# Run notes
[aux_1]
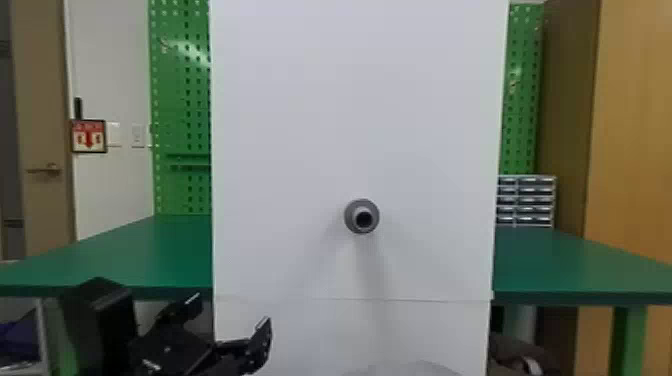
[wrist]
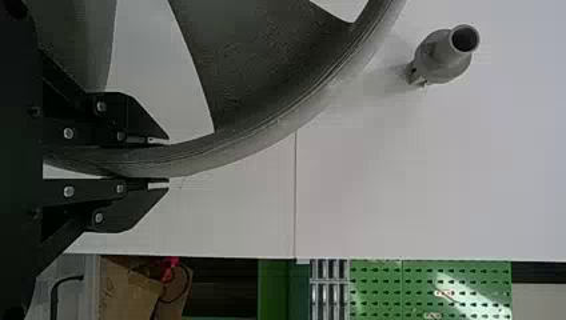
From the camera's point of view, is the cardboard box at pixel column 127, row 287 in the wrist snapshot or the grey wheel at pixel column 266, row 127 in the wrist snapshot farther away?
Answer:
The cardboard box, by depth.
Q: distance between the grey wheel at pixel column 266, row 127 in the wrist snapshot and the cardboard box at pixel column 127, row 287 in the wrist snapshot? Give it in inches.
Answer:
About 32.1 inches.
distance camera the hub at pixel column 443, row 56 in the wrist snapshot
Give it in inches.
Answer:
Looks like 14.1 inches.
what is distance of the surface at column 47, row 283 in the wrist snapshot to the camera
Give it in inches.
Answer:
I'd estimate 27.1 inches.
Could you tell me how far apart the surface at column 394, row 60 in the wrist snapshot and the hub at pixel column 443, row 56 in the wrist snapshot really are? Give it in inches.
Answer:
Approximately 4.1 inches.
